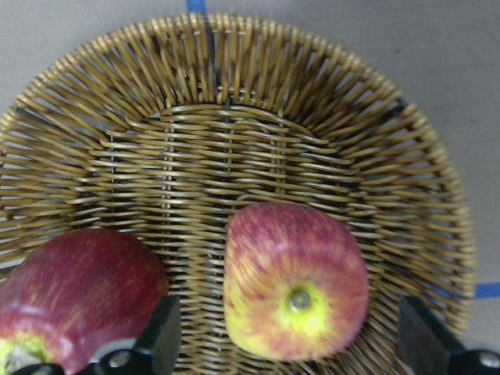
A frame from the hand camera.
If the hand sits mid-frame, which side of it, left or right, has more room to spare because of the basket near column 173, row 123?
Answer:
Right.
The basket near column 173, row 123 sits toward which compass direction, west or east, if this photo was taken with the camera level and looking south?
Answer:
East.
